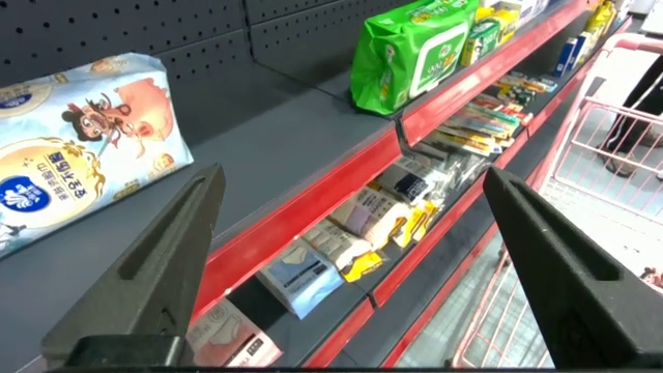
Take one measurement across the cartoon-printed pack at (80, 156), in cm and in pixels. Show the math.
Real span ~ 12.1 cm
Opposite edges: (55, 74), (96, 208)
Span in pixels = sqrt((96 - 55)**2 + (208 - 74)**2) = 140 px
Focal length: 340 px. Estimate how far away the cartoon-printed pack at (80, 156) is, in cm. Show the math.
Distance from the camera = focal length * real span / span in pixels = 340 * 12.1 / 140 = 29.4 cm
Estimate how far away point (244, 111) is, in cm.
45.0
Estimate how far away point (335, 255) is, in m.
0.718
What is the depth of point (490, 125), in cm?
107.5
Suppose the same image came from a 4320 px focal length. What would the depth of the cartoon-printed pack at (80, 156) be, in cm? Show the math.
Distance from the camera = focal length * real span / span in pixels = 4320 * 12.1 / 140 = 373.4 cm
